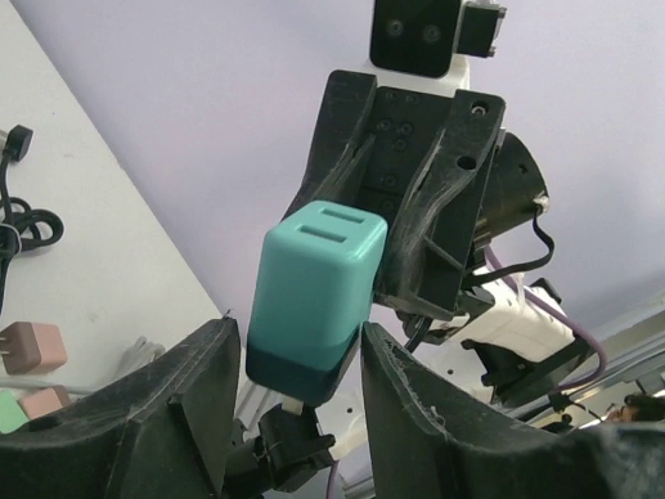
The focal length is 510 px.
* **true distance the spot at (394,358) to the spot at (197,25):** 806 millimeters
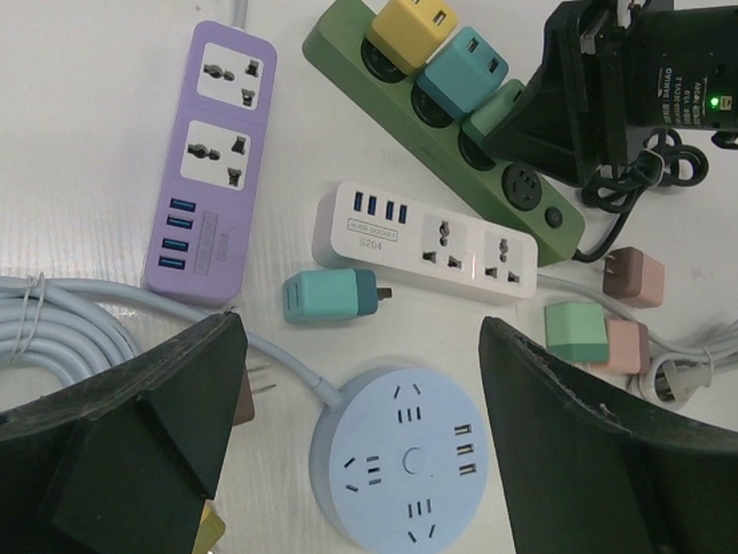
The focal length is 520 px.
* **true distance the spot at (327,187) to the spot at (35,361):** 189 millimeters
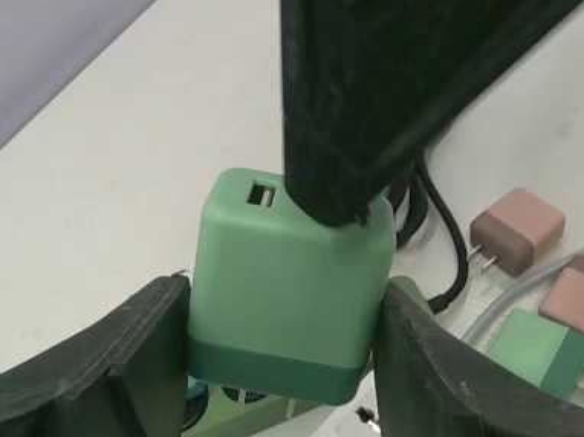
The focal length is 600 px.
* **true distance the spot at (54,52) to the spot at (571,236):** 560 millimeters
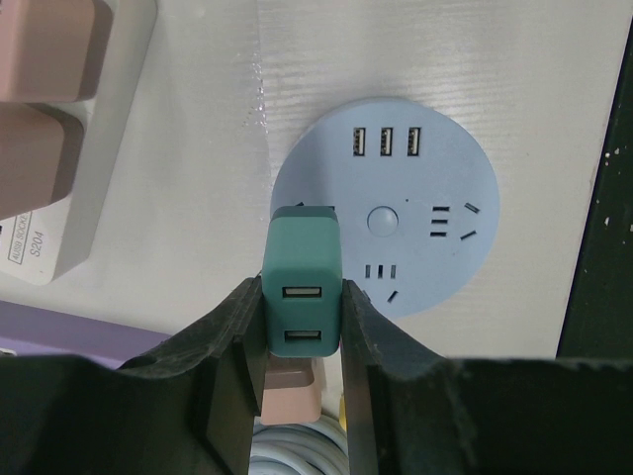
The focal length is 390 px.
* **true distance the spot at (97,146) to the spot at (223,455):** 165 millimeters
